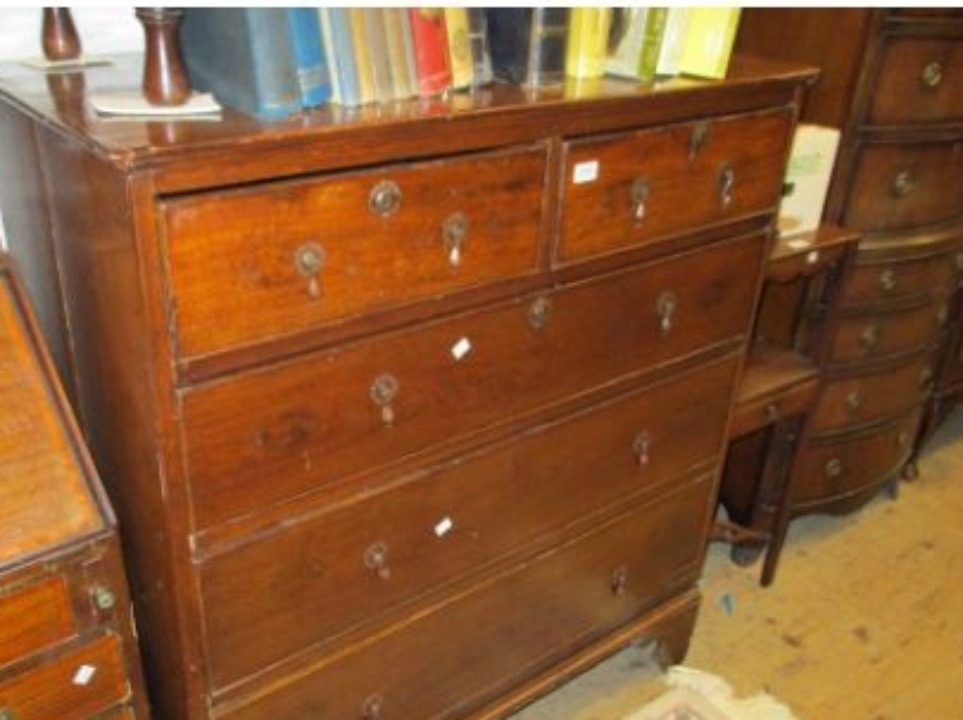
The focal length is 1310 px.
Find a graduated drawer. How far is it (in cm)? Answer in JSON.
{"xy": [452, 379], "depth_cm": 181.3}
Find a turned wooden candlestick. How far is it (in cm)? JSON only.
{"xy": [162, 58], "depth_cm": 154.9}
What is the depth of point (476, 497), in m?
1.96
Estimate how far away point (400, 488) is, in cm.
184.4
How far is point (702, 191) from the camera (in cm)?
195.7
